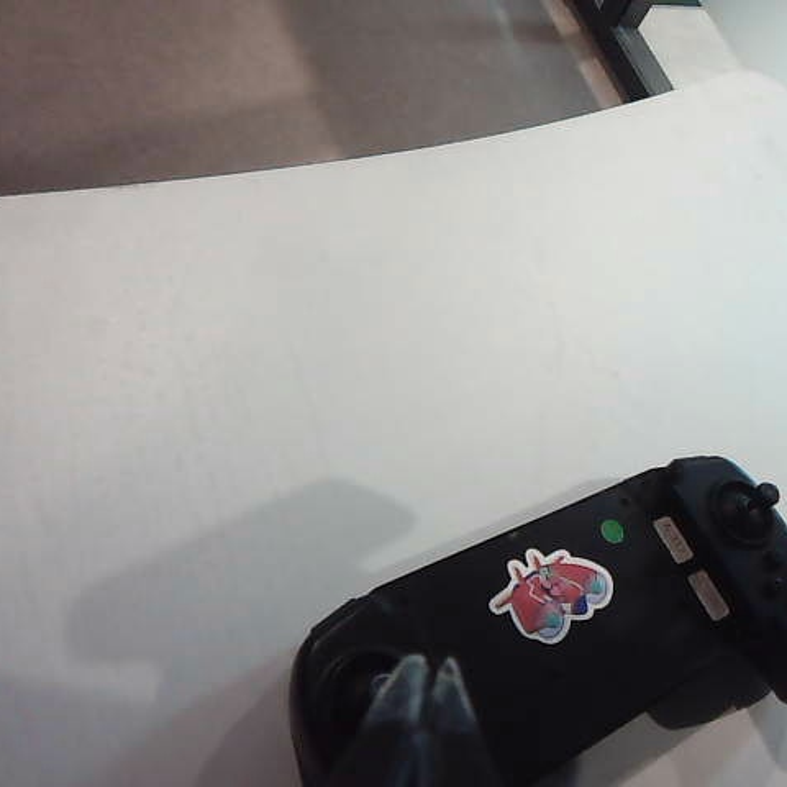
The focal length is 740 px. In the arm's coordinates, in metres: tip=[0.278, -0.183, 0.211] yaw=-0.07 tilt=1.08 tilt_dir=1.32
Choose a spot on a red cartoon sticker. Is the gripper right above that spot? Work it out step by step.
Red cartoon sticker: at (558, 589)
Where the gripper would land: (285, 784)
Error right in the image ≈ 0.087 m
Error up in the image ≈ 0.066 m
Image right, in the arm's axes = (cos(yaw), sin(yaw)) = (cos(-0.07), sin(-0.07)) = (0.998, -0.070)
Image up, in the arm's axes = (-sin(yaw), cos(yaw)) = (0.070, 0.998)
Move = error right · image right + error up · image up = 0.087 · (0.998, -0.070) + 0.066 · (0.070, 0.998) = (0.091, 0.060) m
New position = tip + move = (0.278, -0.183) + (0.091, 0.060) = (0.369, -0.123) m
Length of the move = √(0.091² + 0.060²) = 0.109 m
Lined up (within 0.02 m)? 0.109 ≥ 0.02, so no
